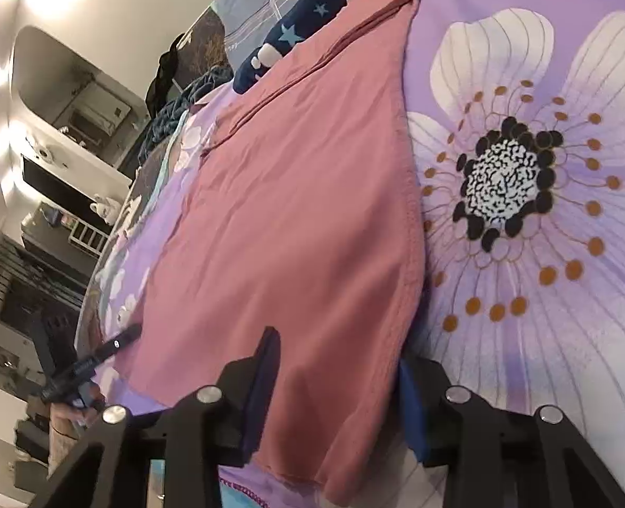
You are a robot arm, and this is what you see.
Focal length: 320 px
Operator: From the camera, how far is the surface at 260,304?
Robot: Looks like 7.3 in.
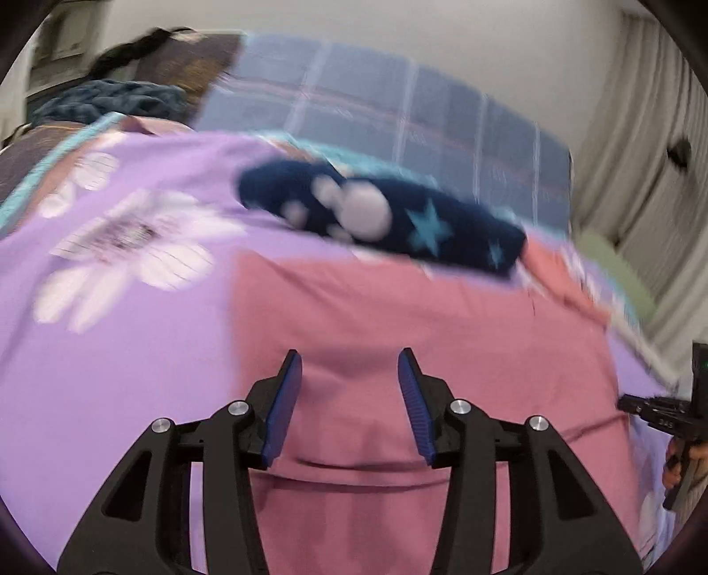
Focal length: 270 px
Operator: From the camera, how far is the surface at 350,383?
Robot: Looks like 6.0 in.
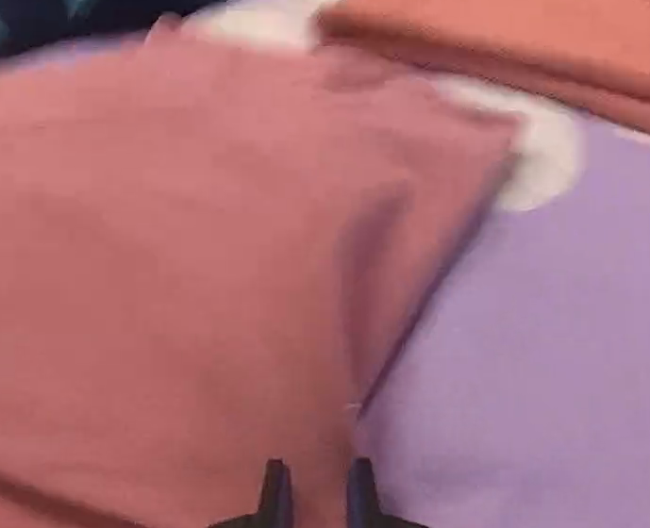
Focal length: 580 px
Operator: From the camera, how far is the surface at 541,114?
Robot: Looks like 7.5 in.
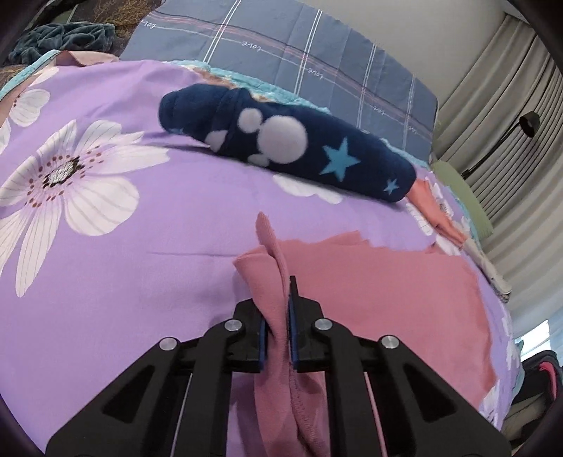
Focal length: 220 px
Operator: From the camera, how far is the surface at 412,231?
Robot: Looks like 11.1 in.
